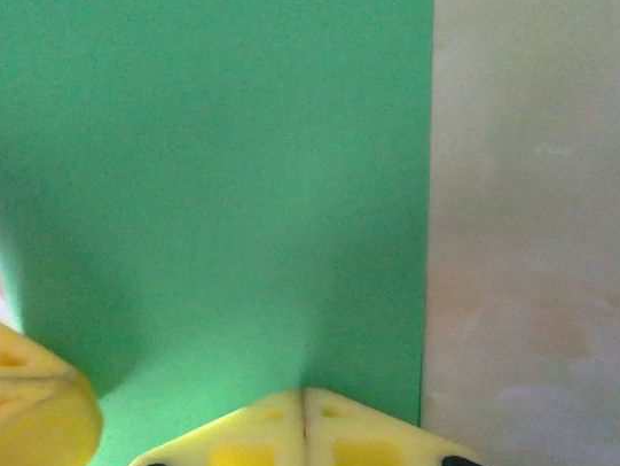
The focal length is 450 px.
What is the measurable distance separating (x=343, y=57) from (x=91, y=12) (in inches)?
2.29

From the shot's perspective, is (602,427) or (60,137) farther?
(60,137)

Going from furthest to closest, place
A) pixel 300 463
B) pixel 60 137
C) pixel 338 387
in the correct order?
pixel 60 137
pixel 338 387
pixel 300 463

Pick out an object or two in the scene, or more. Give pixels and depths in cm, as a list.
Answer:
- paper (201, 165): 8.8 cm

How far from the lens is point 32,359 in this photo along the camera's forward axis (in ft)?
0.253

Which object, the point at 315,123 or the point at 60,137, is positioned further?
the point at 60,137

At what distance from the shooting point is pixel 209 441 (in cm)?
7.0

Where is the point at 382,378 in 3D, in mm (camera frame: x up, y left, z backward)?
(-27, -13, -82)

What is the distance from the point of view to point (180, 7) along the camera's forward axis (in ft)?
0.261

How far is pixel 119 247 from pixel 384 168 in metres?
0.070

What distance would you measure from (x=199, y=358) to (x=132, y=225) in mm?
35

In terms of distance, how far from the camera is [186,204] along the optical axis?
92 millimetres

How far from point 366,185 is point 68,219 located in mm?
85

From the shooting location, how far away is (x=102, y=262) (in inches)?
4.44

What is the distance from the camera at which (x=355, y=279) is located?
78 mm

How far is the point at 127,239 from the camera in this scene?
105 millimetres

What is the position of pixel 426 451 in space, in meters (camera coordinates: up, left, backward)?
(-0.032, -0.017, -0.065)

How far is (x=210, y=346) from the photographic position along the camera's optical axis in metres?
0.101
